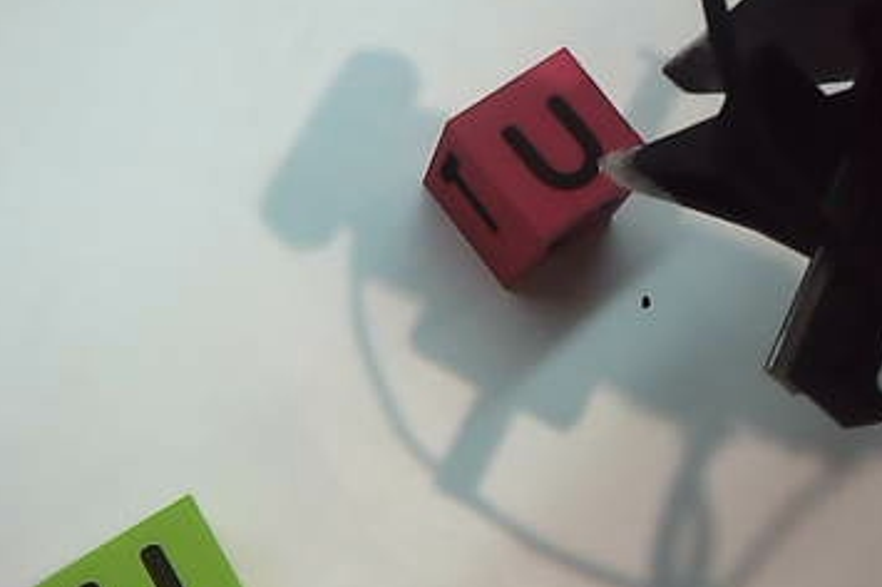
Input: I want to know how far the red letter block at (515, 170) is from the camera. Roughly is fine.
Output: 368 mm
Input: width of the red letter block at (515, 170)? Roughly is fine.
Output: 67 mm
